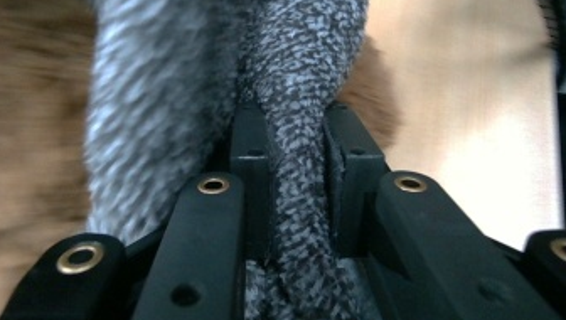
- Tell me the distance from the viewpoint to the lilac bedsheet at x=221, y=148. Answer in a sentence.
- This image doesn't seem to have a lilac bedsheet in it.
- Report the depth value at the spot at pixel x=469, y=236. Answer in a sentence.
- The camera is 63 millimetres from the spot at pixel x=469, y=236.
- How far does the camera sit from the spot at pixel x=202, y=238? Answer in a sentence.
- It's 62 millimetres away.
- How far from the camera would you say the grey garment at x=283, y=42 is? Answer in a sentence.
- It's about 97 millimetres away.
